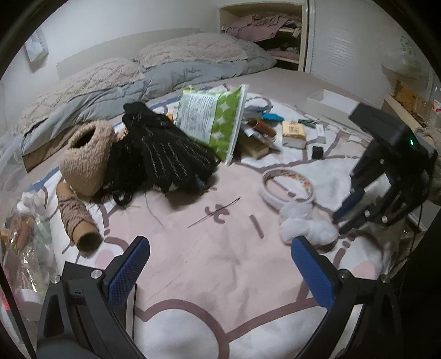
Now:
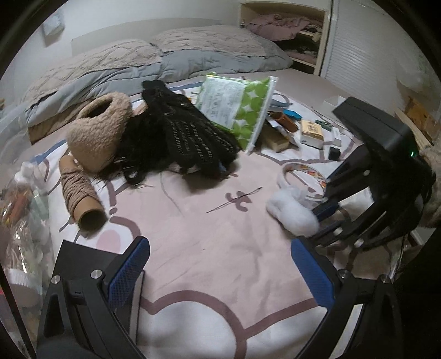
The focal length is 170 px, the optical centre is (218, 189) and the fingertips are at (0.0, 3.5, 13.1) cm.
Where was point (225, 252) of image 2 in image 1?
[204, 263]
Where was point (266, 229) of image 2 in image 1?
[244, 238]
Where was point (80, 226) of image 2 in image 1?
[79, 248]
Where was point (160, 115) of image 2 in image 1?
[138, 141]
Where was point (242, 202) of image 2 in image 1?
[220, 215]
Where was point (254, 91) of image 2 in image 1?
[226, 102]
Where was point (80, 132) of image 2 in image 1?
[70, 162]
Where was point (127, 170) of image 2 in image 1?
[115, 193]
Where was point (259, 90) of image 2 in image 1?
[230, 101]
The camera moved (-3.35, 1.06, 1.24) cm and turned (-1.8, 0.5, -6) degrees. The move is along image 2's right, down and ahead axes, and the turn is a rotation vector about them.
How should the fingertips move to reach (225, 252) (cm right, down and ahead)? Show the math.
Match in image 1: (204, 263)
Lens distortion: small
Corrected for the turn = (204, 263) rotated by (1.8, -0.5, 6) degrees = (195, 255)
Shift in x = 195 - 225 = -30 px
Pixels from centre = 195 - 218 = -23 px
Depth = (focal length × move right - pixels from centre × move ahead) / shift = (170 × (-3.35) - (-23) × 1.24) / (-30) = (-569.5 - (-28.52)) / (-30) = -540.98 / (-30) = 18.0 cm
Right of the camera ≈ 0.7 cm
Down from the camera ≈ 7.1 cm
From the fingertips = (right, down, depth) - fingertips = (0.7, 7.1, 18.0) - (0.0, 3.5, 13.1) = (0.7, 3.6, 4.9) cm
Between the fingers? no
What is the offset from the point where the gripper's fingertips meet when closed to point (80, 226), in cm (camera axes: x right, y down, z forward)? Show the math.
Match in image 1: (79, 248)
Lens distortion: too large to triangulate
Depth by eye ≈ 16.2 cm
Right of the camera ≈ -18.2 cm
Down from the camera ≈ 4.9 cm
From the fingertips = (right, down, depth) - fingertips = (-18.2, 4.9, 16.2) - (0.0, 3.5, 13.1) = (-18.2, 1.4, 3.1) cm
Between the fingers? no
